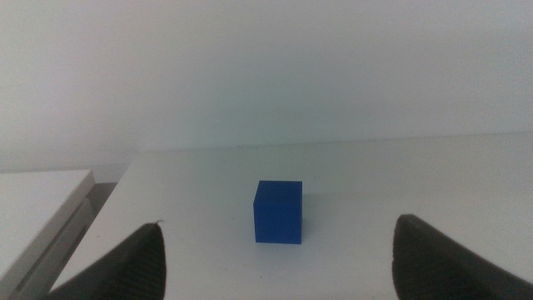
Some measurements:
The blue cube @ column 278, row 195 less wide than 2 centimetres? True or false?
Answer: false
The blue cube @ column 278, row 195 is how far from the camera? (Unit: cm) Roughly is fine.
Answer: 41
